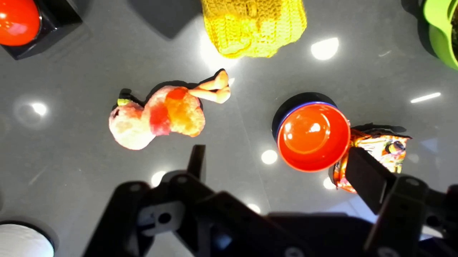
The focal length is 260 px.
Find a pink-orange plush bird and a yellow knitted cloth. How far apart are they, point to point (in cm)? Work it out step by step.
Pink-orange plush bird: at (170, 113), depth ≈ 43.8 cm
Yellow knitted cloth: at (252, 26), depth ≈ 41.5 cm
Difference in the image plane ≈ 19.2 cm
Depth difference = 43.8 - 41.5 = 2.3 cm
Total distance = √(difference in the image plane² + depth difference²) = √(19.2² + 2.3²) = 19.3 cm
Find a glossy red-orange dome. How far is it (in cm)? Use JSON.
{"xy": [19, 16], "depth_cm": 33.3}
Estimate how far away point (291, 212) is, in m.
0.642
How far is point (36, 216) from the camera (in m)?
0.594
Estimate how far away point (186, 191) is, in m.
0.106
